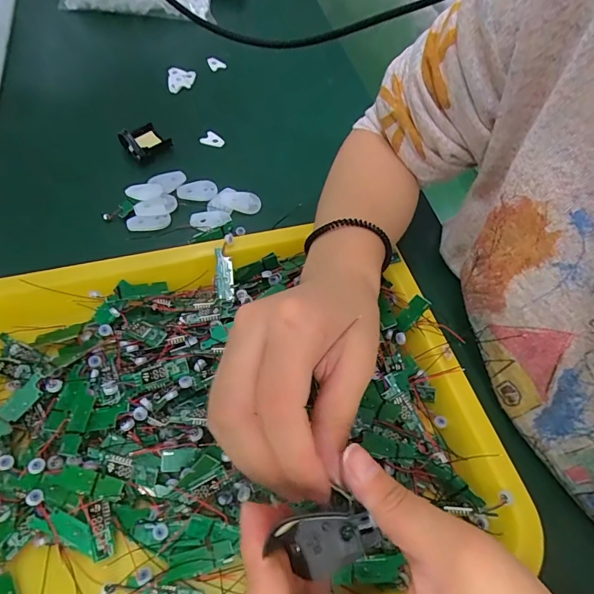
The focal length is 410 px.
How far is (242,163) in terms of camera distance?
579 millimetres

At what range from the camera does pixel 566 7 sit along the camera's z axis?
0.603ft

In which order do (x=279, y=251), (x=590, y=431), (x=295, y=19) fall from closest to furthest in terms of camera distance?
(x=590, y=431), (x=279, y=251), (x=295, y=19)

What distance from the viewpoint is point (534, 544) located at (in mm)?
220

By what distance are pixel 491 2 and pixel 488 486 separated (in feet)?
0.858

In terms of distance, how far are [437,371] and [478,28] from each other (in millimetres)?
200

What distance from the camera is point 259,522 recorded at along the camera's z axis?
0.456 feet

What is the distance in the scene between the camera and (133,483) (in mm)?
234

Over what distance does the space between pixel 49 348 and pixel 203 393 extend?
4.66 inches

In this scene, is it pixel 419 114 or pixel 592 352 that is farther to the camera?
pixel 419 114

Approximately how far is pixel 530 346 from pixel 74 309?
0.304 metres

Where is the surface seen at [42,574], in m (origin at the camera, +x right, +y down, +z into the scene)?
(-0.136, 0.148, 0.219)

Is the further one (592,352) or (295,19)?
(295,19)

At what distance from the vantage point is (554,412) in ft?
0.793

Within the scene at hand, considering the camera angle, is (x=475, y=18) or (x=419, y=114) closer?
(x=475, y=18)

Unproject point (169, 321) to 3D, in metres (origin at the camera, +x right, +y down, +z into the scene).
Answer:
(-0.089, 0.017, 0.286)

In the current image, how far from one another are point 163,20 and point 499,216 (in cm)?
55.7

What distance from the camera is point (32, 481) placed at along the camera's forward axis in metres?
0.229

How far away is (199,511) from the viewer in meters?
0.230

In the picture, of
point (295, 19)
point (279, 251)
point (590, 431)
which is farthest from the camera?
point (295, 19)

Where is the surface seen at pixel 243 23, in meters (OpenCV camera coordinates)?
(-0.081, -0.412, 0.617)

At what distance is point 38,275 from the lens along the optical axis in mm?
280

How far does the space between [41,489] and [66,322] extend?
117 mm
